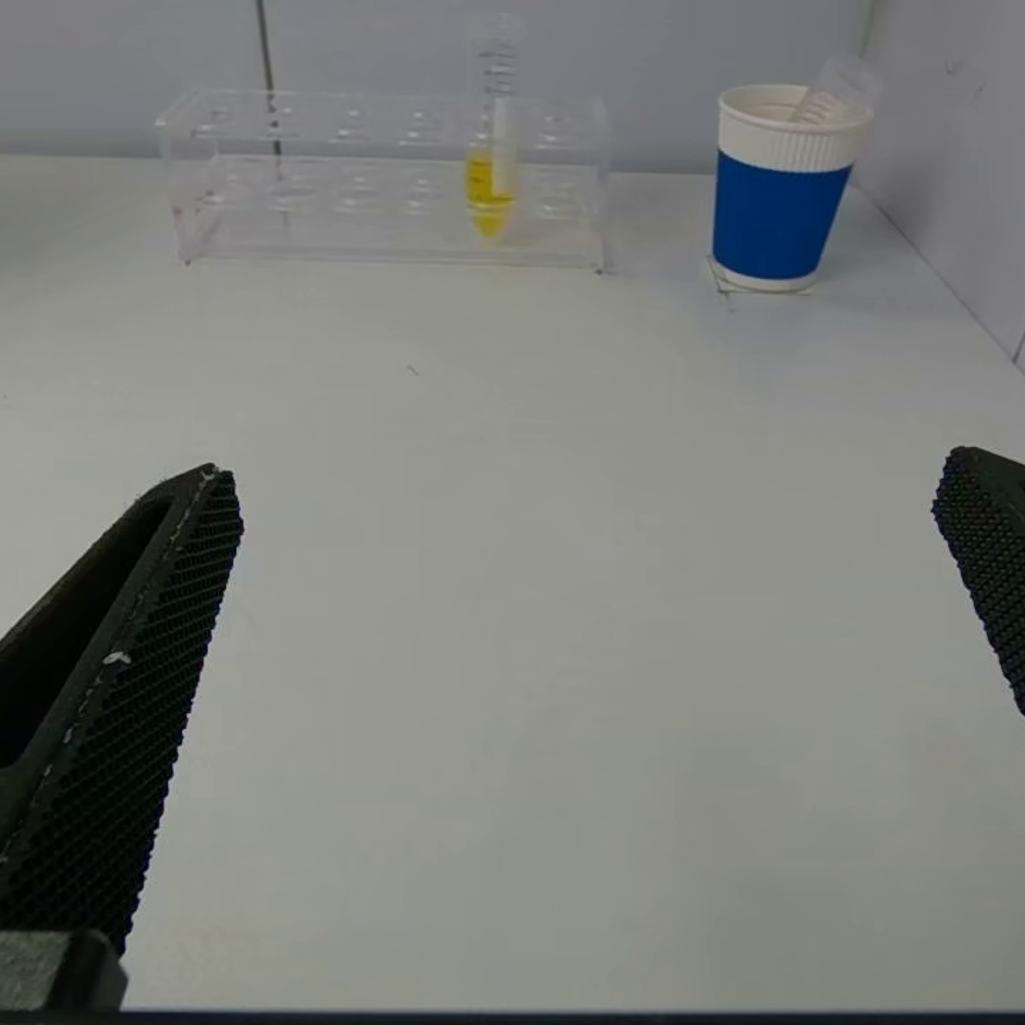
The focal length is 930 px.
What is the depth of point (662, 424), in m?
0.40
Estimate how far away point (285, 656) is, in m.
0.29
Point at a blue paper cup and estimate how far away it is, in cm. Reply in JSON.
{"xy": [785, 158], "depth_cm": 45.3}
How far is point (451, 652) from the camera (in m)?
0.29
